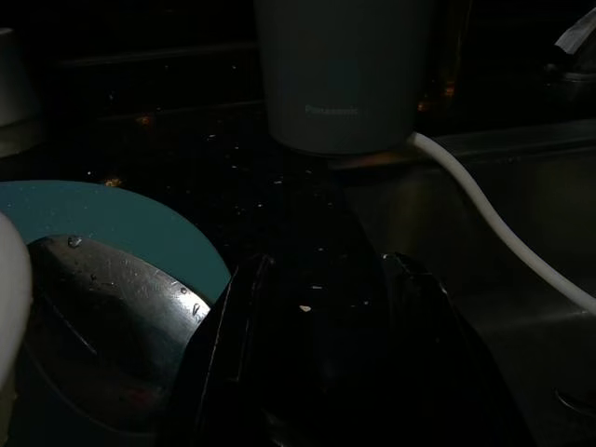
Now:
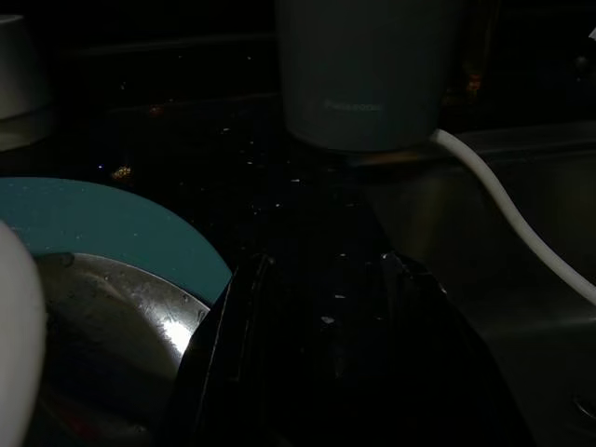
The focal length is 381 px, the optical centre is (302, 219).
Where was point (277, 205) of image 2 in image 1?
[260, 205]
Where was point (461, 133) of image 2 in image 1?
[438, 136]
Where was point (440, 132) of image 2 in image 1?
[416, 135]
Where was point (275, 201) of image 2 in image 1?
[257, 202]
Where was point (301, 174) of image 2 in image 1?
[283, 176]
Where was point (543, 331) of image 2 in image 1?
[524, 327]
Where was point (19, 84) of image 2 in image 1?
[9, 94]
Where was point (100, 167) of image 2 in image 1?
[89, 173]
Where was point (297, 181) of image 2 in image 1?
[279, 182]
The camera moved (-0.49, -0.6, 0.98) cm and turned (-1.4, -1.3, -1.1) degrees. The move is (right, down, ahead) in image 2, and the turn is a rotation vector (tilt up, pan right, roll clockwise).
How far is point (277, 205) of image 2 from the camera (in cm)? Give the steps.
Same point in image 1: (260, 205)
Lens distortion: small
Without the rotation = (260, 205) rotated by (1.4, 1.3, 1.1) degrees = (269, 195)
Shift in y = 195 − 205 = -10 px
Pixels from centre = 195 − 219 = -24 px
Depth = (focal length × move down − pixels from centre × move ahead) ÷ shift = (381 × (-0.6) − (-24) × 0.98) ÷ (-10) = (-228.6 − (-23.52)) ÷ (-10) = -205.08 ÷ (-10) = 20.5 cm
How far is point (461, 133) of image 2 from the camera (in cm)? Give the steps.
Same point in image 1: (438, 136)
Lens distortion: small
Without the rotation = (438, 136) rotated by (1.4, 1.3, 1.1) degrees = (450, 128)
Shift in x = 450 − 461 = -11 px
Pixels from centre = 450 − 302 = 148 px
Depth = (focal length × move right − pixels from centre × move ahead) ÷ shift = (381 × (-0.49) − 148 × 0.98) ÷ (-11) = (-186.69 − 145.04) ÷ (-11) = -331.73 ÷ (-11) = 30.2 cm
